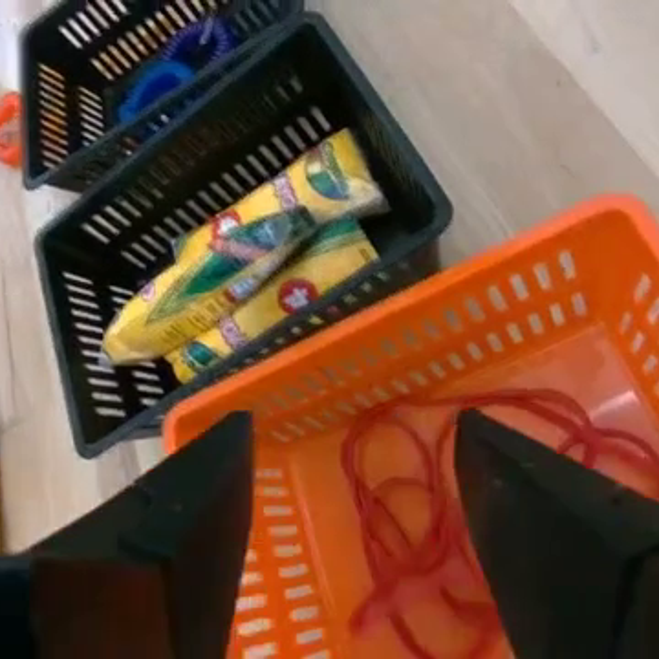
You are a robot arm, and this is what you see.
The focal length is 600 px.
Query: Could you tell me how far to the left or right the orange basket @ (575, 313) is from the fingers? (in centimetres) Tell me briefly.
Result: Looks like 7.7 centimeters right.
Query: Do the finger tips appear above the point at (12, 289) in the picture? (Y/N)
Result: N.
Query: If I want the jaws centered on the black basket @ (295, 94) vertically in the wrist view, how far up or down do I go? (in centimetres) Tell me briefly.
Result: Nudge it 6.2 centimeters up.
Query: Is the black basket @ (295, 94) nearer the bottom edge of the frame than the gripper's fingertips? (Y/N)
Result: N.
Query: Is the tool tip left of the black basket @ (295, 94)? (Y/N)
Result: N
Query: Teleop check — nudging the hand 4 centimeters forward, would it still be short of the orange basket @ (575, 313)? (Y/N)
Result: Y
